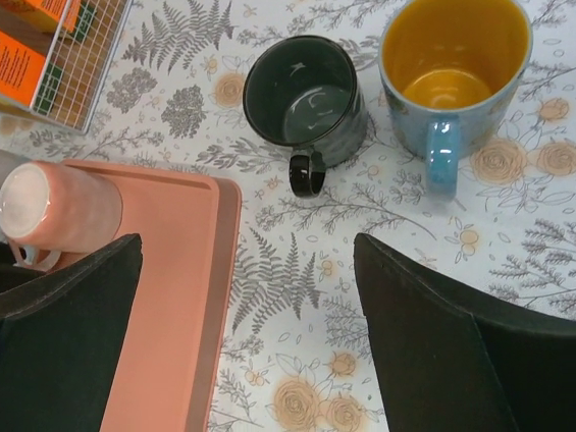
Hand placement for shoving the blue mug near x=453, y=56 toward the gripper: left or right side of it, from the camera's view? Right
If I drag the dark green mug near x=306, y=95 straight away from the blue mug near x=453, y=56, which way does it move in the image, left or right? Left
